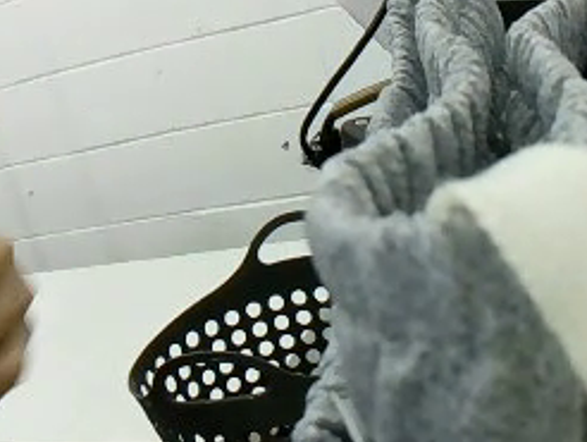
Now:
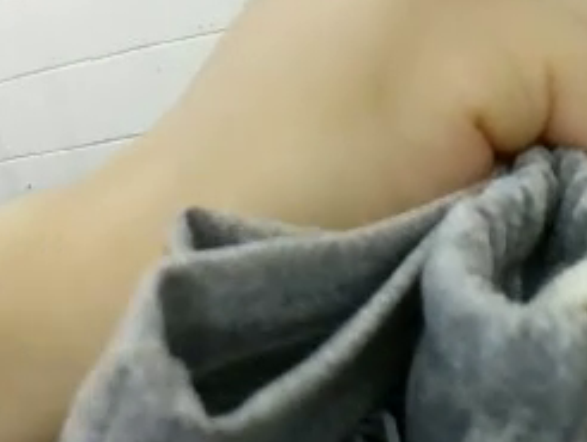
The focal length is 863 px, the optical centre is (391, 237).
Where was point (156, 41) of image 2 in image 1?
[155, 44]
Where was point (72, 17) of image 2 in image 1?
[71, 22]
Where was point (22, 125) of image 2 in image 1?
[23, 131]
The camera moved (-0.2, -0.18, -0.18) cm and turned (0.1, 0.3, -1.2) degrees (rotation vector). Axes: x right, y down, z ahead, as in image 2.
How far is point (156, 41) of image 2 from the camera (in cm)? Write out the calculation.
Match in image 1: (155, 44)
Lens distortion: too large to triangulate
Estimated depth ≈ 175.7 cm
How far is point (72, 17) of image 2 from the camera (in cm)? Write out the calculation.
Match in image 1: (71, 22)
Lens distortion: too large to triangulate
Estimated depth ≈ 176.9 cm
